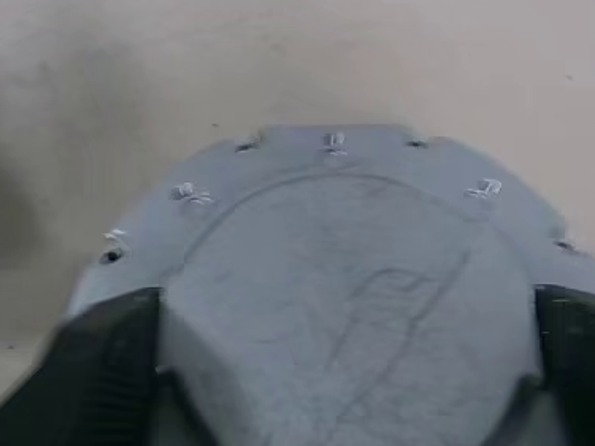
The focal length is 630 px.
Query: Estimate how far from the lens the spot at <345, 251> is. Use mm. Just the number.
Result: 101
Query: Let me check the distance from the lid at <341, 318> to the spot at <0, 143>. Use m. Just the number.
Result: 0.119
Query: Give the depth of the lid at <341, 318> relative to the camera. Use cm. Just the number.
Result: 9.5
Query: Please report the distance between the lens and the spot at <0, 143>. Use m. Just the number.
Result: 0.168
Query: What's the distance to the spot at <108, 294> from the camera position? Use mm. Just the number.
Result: 103
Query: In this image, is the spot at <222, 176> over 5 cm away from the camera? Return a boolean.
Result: True
